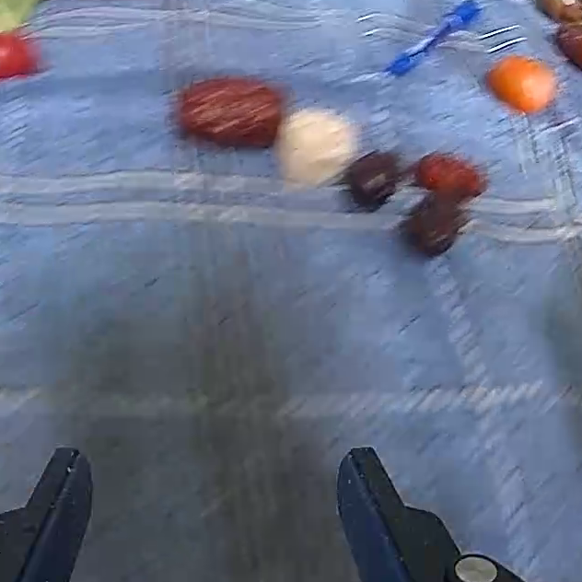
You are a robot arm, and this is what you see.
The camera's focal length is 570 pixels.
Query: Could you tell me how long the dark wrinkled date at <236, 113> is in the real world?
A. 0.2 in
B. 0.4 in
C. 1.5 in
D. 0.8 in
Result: C.
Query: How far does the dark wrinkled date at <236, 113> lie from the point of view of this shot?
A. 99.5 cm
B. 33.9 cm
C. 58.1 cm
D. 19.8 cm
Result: D.
